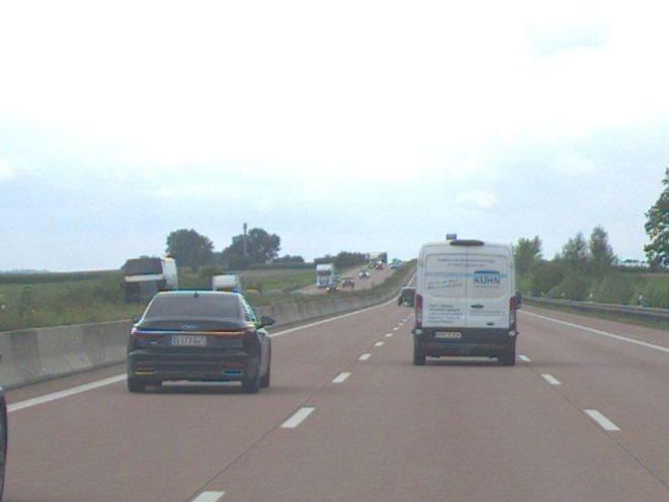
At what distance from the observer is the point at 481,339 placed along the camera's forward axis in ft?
214

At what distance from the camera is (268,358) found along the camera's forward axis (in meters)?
46.2

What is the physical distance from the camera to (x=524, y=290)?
2567 inches

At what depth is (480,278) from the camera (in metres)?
65.3

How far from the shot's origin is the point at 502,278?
65.2 meters

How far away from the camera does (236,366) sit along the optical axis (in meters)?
46.3

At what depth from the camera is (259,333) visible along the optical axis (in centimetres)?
4633

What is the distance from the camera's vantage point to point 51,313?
54.3 meters

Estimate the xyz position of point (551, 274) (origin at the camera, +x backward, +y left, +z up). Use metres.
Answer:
(-65.36, -4.09, -0.45)

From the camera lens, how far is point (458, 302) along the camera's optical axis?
6522cm
